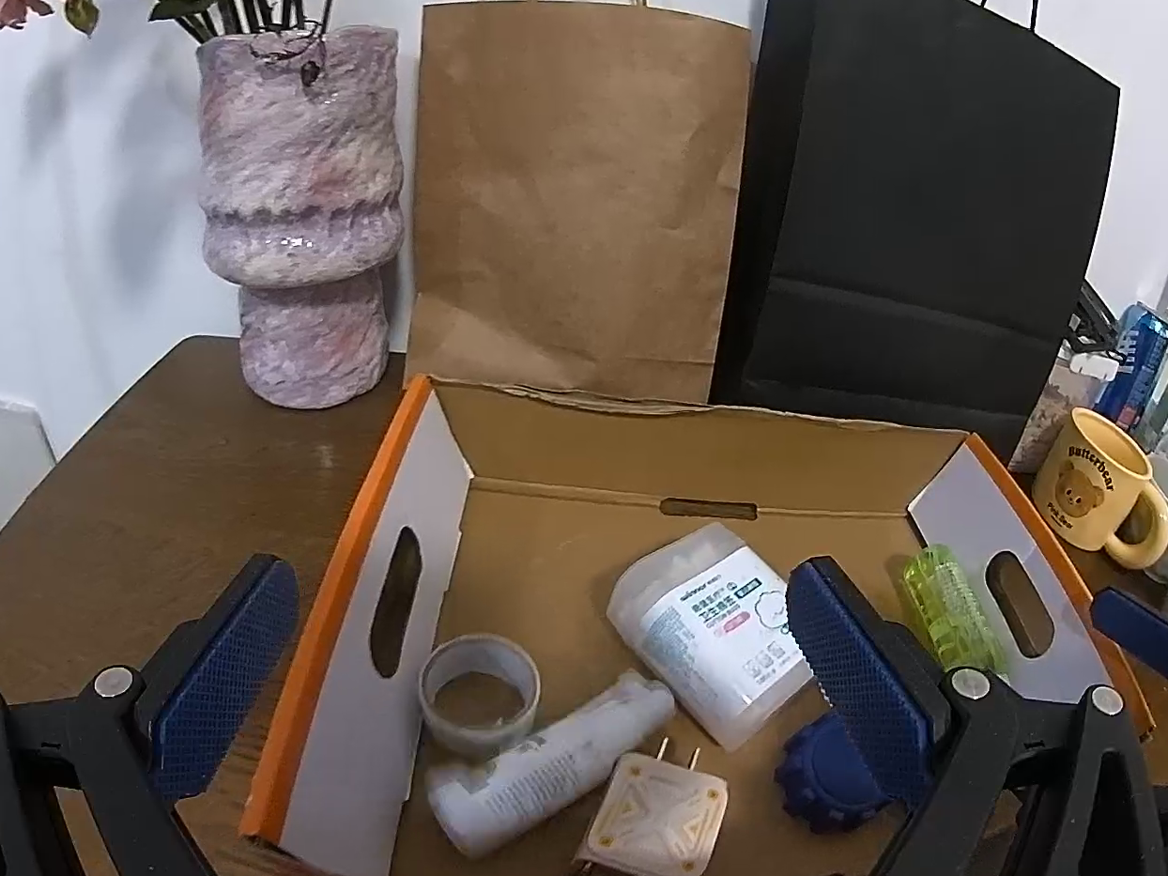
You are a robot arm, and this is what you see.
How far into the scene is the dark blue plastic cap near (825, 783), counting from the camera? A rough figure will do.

16 centimeters

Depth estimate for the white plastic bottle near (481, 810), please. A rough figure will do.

14 centimeters

